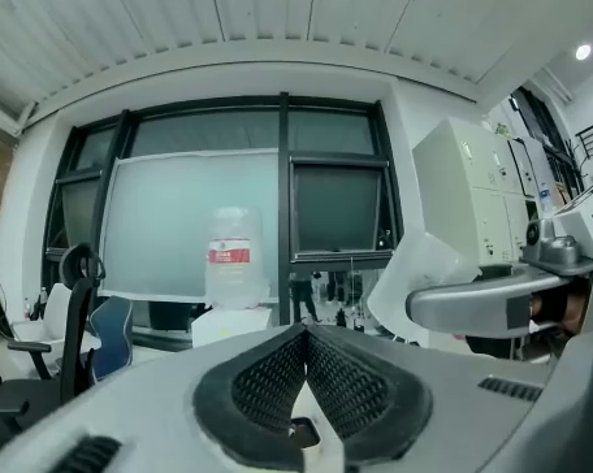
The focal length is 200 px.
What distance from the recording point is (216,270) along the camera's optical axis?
77.0cm

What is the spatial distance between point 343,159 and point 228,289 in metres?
1.30

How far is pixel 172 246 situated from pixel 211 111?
4.432ft

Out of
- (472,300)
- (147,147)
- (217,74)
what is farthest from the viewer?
(147,147)

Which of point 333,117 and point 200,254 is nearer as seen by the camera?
point 200,254

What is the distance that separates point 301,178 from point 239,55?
1213 millimetres

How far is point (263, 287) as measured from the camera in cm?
86.3

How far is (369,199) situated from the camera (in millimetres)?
1658

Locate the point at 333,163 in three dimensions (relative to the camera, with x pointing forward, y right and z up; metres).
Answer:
(1.501, 0.297, 0.593)

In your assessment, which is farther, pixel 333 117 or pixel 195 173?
pixel 333 117

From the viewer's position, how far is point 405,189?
1398 mm

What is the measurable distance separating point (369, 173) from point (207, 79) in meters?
1.69

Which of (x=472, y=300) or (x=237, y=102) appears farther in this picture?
(x=237, y=102)

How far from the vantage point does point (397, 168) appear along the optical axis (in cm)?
148.2

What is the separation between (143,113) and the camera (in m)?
1.56

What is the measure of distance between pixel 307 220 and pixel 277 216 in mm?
297

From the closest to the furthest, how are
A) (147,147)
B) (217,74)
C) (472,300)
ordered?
1. (472,300)
2. (217,74)
3. (147,147)

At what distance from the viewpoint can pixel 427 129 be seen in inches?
52.11

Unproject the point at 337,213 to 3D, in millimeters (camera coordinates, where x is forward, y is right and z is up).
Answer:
(1629, 347, 193)

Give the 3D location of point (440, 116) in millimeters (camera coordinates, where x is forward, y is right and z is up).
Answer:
(1370, 1314, 1100)

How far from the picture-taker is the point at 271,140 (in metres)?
1.64

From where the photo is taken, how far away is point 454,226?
92.1 cm

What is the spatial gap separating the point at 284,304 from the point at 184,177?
1.32 meters
